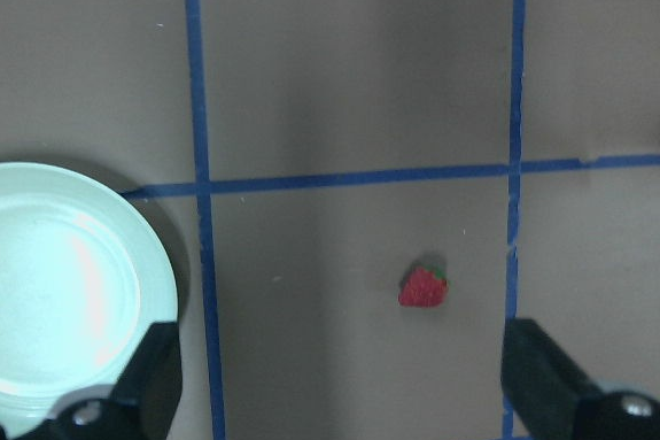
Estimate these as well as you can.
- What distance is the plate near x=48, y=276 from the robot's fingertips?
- 29.1 centimetres
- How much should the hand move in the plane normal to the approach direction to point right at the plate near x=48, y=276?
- left by 19.5 centimetres / down by 5.6 centimetres
